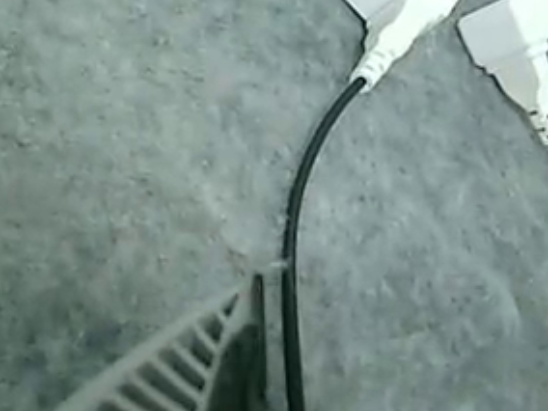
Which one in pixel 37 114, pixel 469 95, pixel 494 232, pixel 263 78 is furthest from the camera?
pixel 469 95

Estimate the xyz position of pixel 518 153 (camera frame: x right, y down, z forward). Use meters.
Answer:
(0.093, -0.020, 0.323)

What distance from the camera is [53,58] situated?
212 millimetres

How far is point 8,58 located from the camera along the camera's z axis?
205mm

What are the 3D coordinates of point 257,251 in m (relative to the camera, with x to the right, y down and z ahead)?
(-0.004, 0.012, 0.229)

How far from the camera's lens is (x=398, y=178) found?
27.4cm

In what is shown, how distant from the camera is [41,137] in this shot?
203 mm

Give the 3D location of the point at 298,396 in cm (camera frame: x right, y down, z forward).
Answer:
(0.6, 4.7, 21.8)

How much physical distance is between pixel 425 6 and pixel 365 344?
110 millimetres

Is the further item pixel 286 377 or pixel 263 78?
pixel 263 78

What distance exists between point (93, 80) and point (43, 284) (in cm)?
5.4

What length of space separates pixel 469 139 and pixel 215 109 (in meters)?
0.110

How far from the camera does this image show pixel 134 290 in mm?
204

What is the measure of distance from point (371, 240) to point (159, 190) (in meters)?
0.071

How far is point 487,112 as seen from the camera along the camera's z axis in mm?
320

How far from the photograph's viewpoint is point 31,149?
201 mm

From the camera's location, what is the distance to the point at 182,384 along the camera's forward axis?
0.338 feet

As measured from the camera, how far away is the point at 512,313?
286 millimetres

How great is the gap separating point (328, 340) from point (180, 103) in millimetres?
74

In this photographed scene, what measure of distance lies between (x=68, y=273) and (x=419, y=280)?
112mm

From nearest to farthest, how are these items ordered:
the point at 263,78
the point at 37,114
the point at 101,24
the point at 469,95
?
1. the point at 37,114
2. the point at 101,24
3. the point at 263,78
4. the point at 469,95

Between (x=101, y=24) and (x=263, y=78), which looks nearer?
(x=101, y=24)

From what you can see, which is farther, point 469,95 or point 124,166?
point 469,95
